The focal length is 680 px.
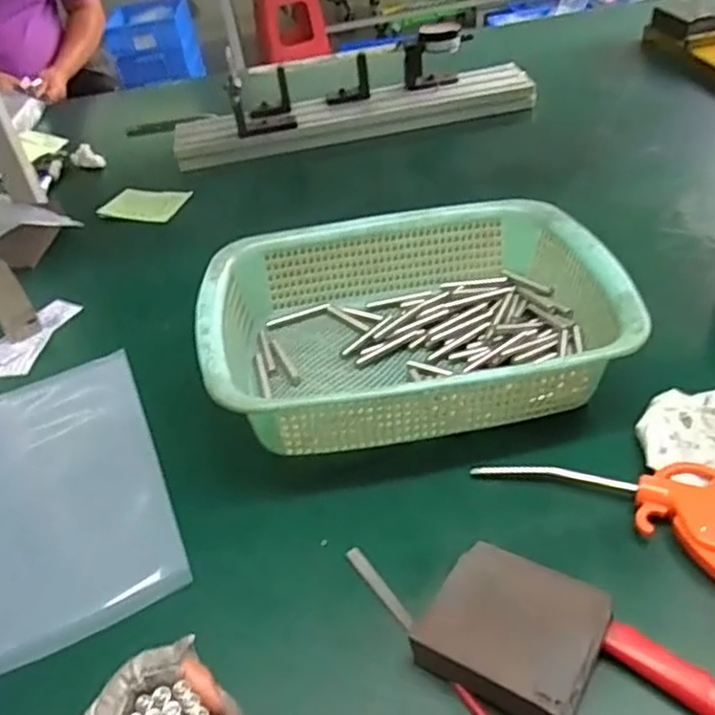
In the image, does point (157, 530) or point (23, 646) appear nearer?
point (23, 646)

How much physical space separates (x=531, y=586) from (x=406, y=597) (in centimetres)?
7.5

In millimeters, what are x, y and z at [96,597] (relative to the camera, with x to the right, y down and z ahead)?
(-169, 156, 442)

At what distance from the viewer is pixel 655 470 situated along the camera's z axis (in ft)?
1.404

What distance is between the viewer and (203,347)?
456 mm

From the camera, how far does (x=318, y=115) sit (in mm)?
972

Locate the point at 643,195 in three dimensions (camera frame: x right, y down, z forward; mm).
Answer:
(302, -171, 720)

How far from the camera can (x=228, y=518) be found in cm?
45.6

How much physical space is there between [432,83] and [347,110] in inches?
5.02

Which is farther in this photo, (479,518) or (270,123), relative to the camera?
(270,123)

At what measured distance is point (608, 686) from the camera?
0.338m

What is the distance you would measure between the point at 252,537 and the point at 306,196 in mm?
637

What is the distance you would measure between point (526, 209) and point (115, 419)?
1.278ft

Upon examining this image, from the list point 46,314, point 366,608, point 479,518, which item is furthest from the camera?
point 46,314

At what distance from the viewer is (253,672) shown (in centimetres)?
36.3

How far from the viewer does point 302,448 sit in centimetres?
46.0

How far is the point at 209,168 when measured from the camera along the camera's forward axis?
91.6cm

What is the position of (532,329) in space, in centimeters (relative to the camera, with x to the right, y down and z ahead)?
(13.9, -2.2, 53.9)

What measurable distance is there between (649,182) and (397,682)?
0.599 metres

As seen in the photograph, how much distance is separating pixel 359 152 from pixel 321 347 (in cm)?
49.2

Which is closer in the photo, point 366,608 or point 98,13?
point 366,608

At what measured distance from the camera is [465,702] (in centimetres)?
34.2

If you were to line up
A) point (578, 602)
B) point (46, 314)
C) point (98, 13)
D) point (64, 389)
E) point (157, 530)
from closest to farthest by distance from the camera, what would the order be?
point (578, 602) < point (157, 530) < point (64, 389) < point (46, 314) < point (98, 13)
